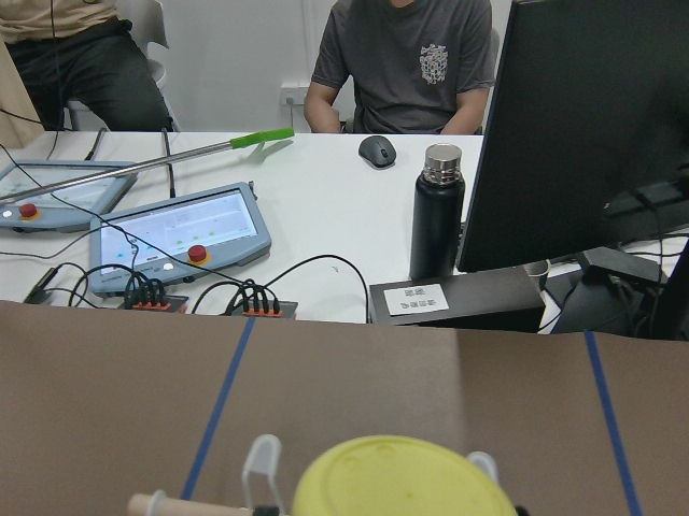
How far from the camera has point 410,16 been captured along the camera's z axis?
129.7 centimetres

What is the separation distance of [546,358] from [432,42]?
1.02m

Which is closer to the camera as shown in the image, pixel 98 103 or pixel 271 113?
pixel 98 103

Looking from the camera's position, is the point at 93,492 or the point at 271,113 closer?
the point at 93,492

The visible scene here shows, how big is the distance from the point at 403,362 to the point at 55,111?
145.3 centimetres

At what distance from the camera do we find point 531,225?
585mm

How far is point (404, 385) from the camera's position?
53.4 cm

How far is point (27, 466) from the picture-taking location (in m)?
0.48

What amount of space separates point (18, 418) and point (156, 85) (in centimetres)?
116.7

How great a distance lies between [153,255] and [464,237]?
0.52 meters

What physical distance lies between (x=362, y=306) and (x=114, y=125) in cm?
98.2

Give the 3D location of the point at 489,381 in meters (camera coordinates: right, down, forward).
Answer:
(0.154, 0.134, 0.533)

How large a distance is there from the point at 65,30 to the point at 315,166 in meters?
0.92

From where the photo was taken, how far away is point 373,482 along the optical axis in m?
0.15

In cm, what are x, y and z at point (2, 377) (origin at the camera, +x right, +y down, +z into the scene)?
(-39.0, 13.8, 56.3)

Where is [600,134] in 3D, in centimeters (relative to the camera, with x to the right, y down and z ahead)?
(26.3, -12.6, 51.4)

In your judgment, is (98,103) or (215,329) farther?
(98,103)

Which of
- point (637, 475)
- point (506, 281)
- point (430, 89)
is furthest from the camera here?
point (430, 89)

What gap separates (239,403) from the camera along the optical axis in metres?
0.53

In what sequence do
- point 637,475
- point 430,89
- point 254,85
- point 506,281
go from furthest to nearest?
point 254,85 → point 430,89 → point 506,281 → point 637,475

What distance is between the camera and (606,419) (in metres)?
0.49

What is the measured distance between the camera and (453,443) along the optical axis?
483 mm

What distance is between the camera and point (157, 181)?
106.7 centimetres
